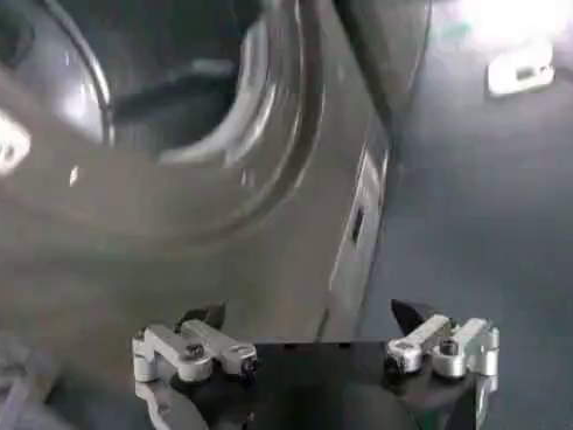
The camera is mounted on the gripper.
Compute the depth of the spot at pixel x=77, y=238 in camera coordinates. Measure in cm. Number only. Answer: 28.7
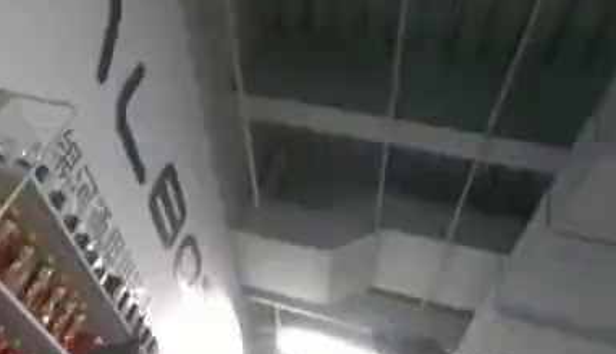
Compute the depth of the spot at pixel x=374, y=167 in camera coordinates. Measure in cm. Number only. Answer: 521.6
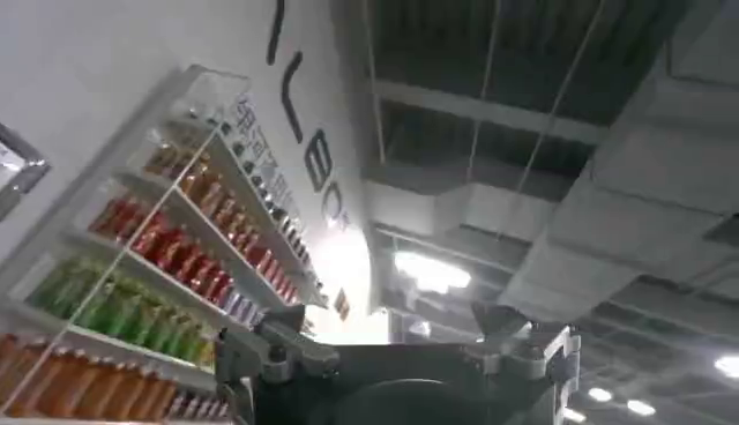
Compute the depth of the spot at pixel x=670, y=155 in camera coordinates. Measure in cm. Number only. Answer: 283.0
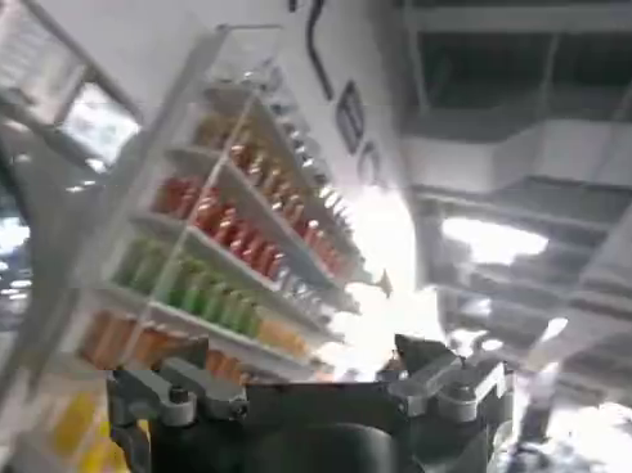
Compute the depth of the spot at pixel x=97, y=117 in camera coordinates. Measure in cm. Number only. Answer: 61.0
